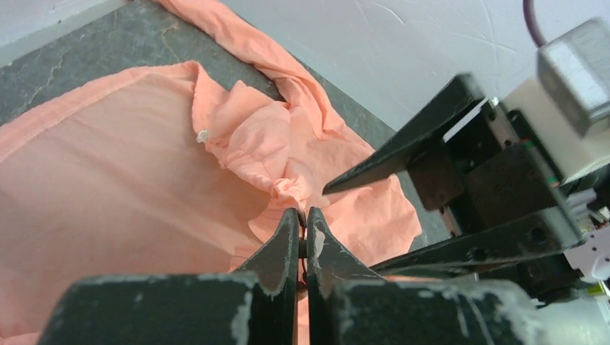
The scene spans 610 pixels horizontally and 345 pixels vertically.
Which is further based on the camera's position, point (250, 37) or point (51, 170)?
point (250, 37)

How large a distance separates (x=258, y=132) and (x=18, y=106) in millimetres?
224

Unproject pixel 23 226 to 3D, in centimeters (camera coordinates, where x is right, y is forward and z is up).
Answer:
(-22.1, 25.1, -4.3)

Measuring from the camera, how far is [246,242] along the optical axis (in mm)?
351

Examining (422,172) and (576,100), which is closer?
(576,100)

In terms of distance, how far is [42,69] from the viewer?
0.333 meters

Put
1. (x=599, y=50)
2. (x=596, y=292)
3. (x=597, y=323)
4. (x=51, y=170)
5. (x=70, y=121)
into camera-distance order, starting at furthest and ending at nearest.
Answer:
(x=596, y=292) → (x=597, y=323) → (x=70, y=121) → (x=51, y=170) → (x=599, y=50)

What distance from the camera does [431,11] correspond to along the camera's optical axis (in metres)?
0.569

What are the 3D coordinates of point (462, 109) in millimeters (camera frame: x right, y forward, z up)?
(94, 191, 38)

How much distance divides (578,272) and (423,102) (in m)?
0.402

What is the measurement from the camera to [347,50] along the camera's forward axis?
647 millimetres

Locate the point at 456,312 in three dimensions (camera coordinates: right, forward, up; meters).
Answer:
(0.015, 0.031, -0.014)

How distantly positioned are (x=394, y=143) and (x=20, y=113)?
33.7 centimetres

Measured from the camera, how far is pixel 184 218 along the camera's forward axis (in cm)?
32.8

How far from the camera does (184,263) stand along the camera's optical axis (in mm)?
304

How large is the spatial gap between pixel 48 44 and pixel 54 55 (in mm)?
17

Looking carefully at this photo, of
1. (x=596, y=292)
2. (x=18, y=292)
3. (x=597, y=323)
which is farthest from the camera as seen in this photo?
(x=596, y=292)

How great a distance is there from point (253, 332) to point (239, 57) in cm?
53.4

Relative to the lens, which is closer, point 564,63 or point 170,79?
point 564,63

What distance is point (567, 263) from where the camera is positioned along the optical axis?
46.1 cm

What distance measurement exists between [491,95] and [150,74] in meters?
0.625

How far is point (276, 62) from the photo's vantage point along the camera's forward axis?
1.708 ft

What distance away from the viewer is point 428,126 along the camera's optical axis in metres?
0.207
